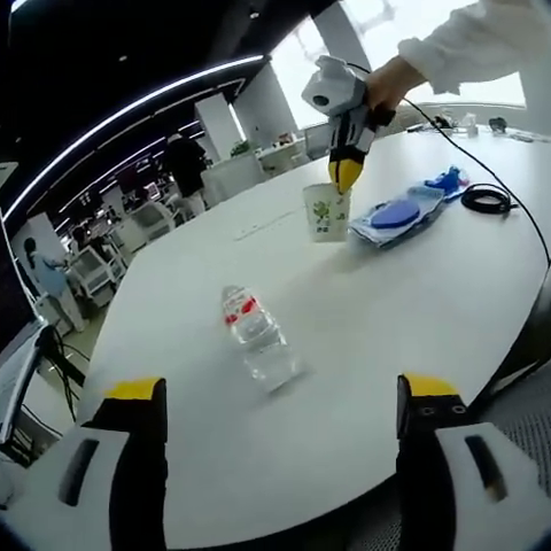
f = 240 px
Prompt: is the paper cup thinner than 2.4 cm across
(Y/N)
Response: N

Prompt: In terms of depth, which comes first from the camera: the paper cup or the bottle seen at x=270, y=361?
Response: the bottle

Prompt: Please compute the straight-line distance between the paper cup seen at x=326, y=207 and the bottle seen at x=270, y=361. In centimeters, please. Round it.
Response: It's about 21 cm.

